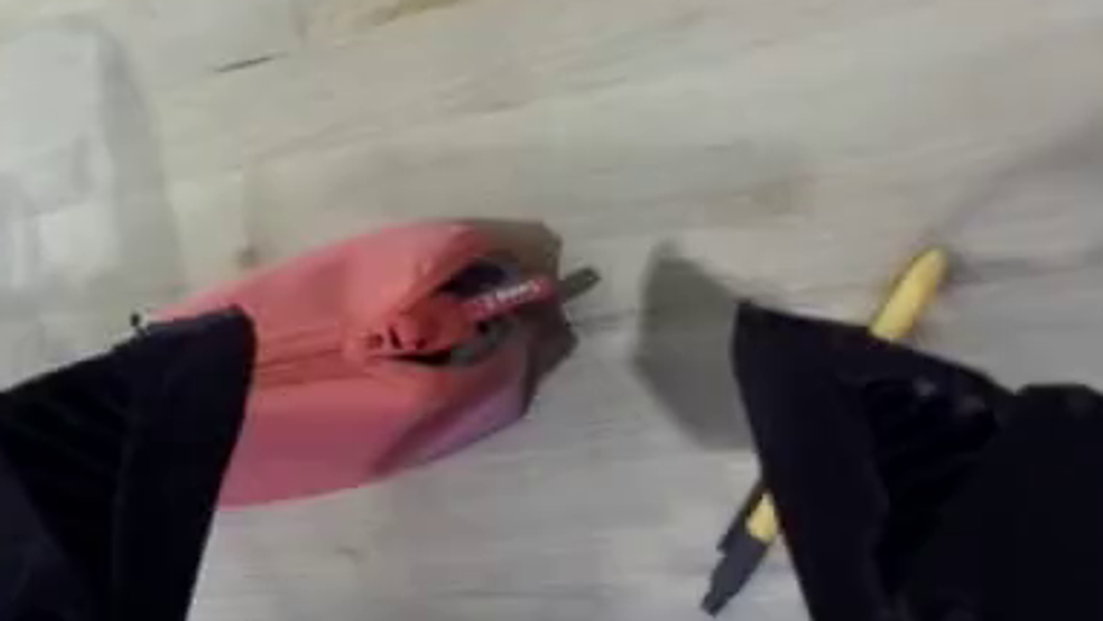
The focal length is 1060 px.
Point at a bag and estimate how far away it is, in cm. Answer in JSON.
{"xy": [405, 316], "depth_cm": 33.6}
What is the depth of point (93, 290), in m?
0.495
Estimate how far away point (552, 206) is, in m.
0.400
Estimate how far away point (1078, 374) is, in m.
0.327
